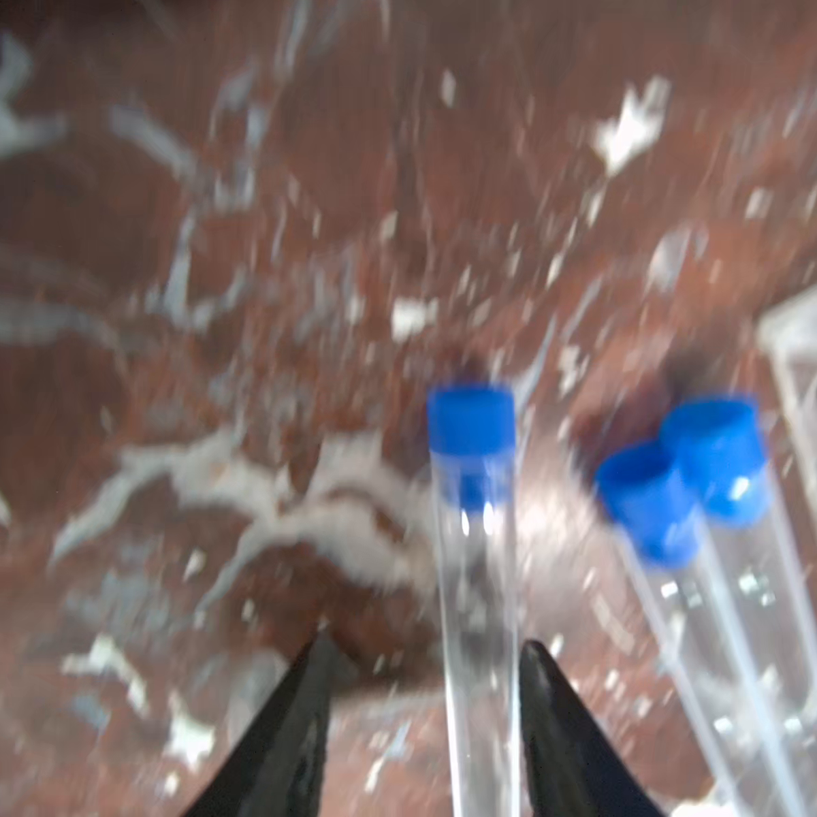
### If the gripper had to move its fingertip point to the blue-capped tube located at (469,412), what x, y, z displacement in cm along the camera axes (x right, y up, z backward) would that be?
0.9, 5.0, 1.3

